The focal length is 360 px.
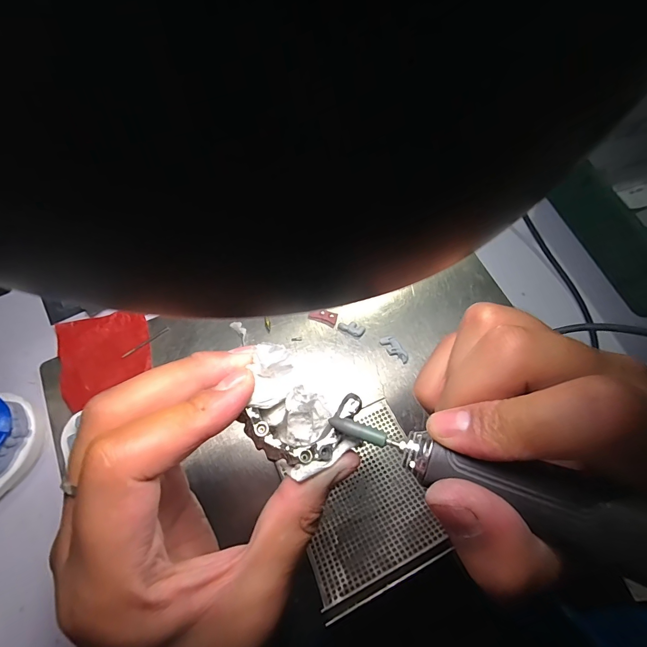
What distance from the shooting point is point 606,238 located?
318 millimetres

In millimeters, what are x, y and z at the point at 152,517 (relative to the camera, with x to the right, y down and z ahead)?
(-54, 61, 111)

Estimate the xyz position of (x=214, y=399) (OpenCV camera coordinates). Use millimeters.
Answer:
(-37, 26, 122)

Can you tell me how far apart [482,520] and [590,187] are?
33.6 centimetres

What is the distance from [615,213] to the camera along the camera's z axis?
0.301m

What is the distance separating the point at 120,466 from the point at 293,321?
22.1cm

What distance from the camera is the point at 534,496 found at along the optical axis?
0.356 ft

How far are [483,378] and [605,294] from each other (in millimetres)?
306

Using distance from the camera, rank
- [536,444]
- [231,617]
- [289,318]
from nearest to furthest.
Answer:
[536,444], [231,617], [289,318]

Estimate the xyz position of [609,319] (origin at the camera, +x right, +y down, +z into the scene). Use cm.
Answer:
(26.0, -0.4, 32.3)

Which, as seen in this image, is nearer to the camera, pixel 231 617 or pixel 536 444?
pixel 536 444

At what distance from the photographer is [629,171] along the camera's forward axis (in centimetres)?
33.9

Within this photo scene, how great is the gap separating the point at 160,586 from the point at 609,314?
390mm

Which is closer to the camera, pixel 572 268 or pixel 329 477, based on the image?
pixel 329 477

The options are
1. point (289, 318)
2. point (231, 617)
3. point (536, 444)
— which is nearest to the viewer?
point (536, 444)

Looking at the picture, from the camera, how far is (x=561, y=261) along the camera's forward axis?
341 mm

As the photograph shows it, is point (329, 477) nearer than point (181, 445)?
No

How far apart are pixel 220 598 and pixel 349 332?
21.5 centimetres

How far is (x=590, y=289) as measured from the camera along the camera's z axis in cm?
33.5

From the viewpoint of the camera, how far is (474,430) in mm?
112

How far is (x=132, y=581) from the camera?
4.19 inches

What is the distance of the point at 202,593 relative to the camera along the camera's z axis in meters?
0.123
